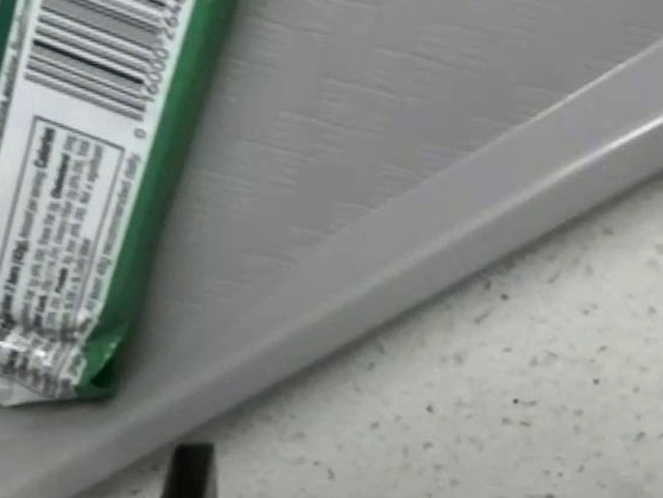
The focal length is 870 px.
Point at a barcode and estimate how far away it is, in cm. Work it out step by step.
Position in the image: (96, 60)
Edges: (39, 12), (164, 39)
Size in pixels = √((164 - 39)² + (39 - 12)²) = 128 px
Physical size ≈ 2.5 cm
Depth = focal length · physical size / size in pixels = 870 · 2.5 / 128 = 17.0 cm
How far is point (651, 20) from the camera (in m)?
0.181
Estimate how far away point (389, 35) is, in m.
0.185
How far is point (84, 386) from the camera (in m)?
0.201
